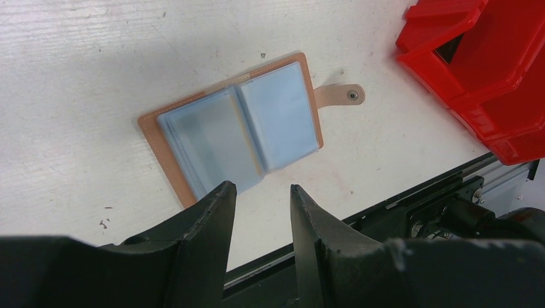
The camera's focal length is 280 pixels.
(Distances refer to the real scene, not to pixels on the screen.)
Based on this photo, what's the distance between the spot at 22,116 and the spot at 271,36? about 19.7 centimetres
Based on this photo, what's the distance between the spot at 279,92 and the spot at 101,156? about 15.9 centimetres
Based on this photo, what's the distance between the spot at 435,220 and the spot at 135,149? about 47.6 centimetres
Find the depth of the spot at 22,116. about 18.6 centimetres
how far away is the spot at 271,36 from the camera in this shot about 24.7 centimetres
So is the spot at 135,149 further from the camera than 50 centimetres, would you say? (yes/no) no
